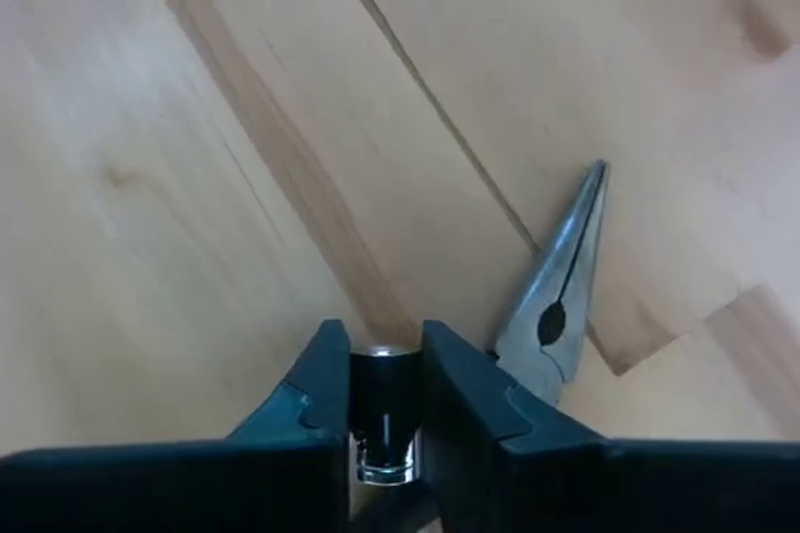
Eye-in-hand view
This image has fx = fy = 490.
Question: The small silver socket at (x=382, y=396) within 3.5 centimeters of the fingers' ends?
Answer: yes

